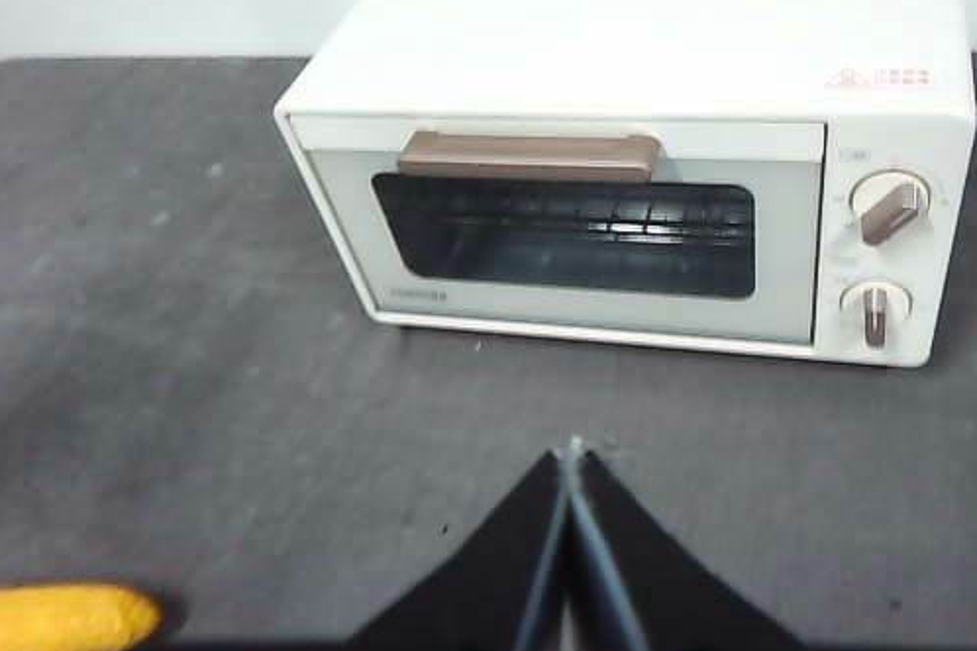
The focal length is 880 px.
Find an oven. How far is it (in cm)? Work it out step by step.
Pixel: (636, 150)
Edges: (287, 142), (972, 142)
Size in the image = 972 - 287 = 685 px
Physical size: about 35.5 cm
Distance from the camera = focal length * physical size / size in the image = 880 * 35.5 / 685 = 45.6 cm
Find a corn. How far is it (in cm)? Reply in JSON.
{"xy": [38, 628], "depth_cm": 46.5}
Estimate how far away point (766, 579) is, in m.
0.465
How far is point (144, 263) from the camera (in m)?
0.724
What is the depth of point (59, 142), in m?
0.876
